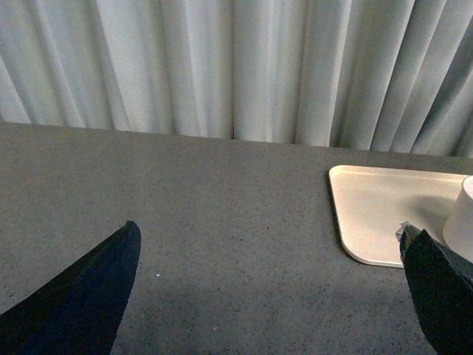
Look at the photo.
1. To center the gripper on the mug at (x=470, y=226), go left or right?
A) left
B) right
B
2. How much further along its pointing direction must the tool tip go to reach the level of the mug at (x=470, y=226)?
A) 40.8 centimeters
B) 20.5 centimeters
B
